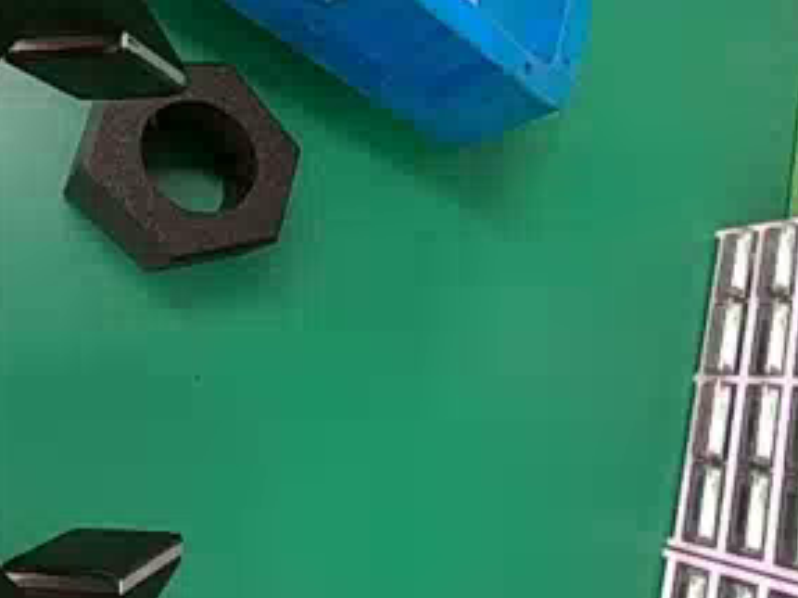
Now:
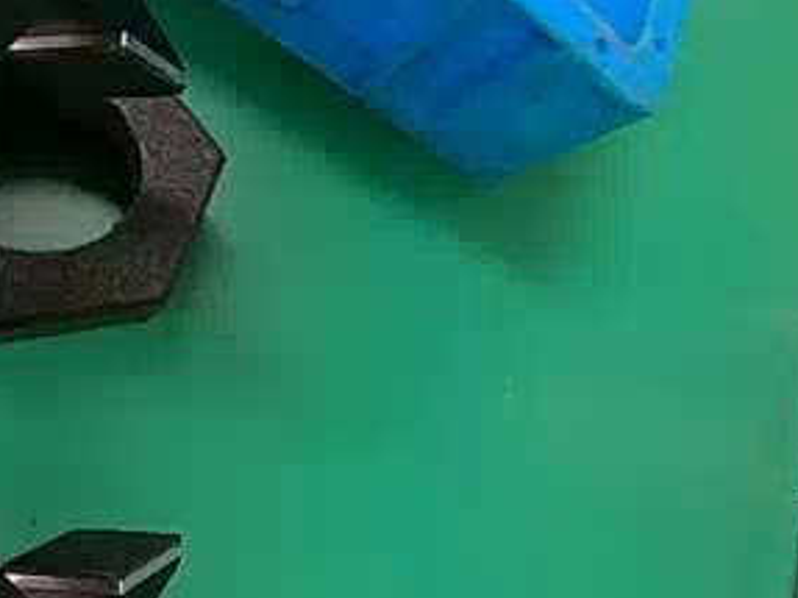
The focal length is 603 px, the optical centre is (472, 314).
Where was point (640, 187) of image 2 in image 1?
[564, 145]
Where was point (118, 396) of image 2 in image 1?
[230, 303]
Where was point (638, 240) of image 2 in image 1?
[563, 186]
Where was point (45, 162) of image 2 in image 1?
[175, 155]
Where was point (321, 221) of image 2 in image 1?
[342, 183]
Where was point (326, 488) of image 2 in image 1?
[358, 361]
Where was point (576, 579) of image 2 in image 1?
[524, 426]
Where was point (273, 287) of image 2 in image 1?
[316, 231]
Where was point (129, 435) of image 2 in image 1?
[239, 328]
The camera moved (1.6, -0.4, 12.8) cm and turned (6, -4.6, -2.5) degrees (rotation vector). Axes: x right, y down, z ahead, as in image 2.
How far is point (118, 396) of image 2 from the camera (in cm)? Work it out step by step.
Same point in image 1: (230, 303)
Lens distortion: small
With the camera's turn undone = (230, 303) rotated by (-6, 4.6, 2.5) degrees = (283, 356)
Shift in x = 283 - 118 = 165 px
Pixels from centre = 283 - 472 = -189 px
Depth = (focal length * move right - pixels from centre * move ahead) / shift = (603 * 1.6 - (-189) * 12.8) / 165 = (964.8 - (-2419.2)) / 165 = 3384 / 165 = 20.5 cm
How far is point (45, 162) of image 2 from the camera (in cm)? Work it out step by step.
Same point in image 1: (175, 155)
Lens distortion: small
With the camera's turn undone = (175, 155) rotated by (-6, 4.6, 2.5) degrees = (244, 214)
Shift in x = 244 - 45 = 199 px
Pixels from centre = 244 - 472 = -228 px
Depth = (focal length * move right - pixels from centre * move ahead) / shift = (603 * 1.6 - (-228) * 12.8) / 199 = (964.8 - (-2918.4)) / 199 = 3883.2 / 199 = 19.5 cm
